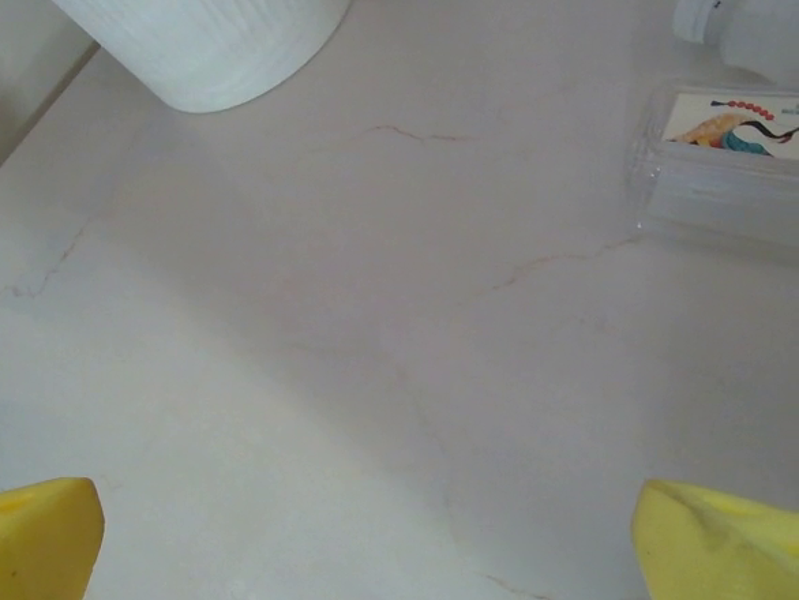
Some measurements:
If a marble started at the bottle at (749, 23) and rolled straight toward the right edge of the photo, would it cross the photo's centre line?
no
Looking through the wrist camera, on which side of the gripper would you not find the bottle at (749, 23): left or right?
left
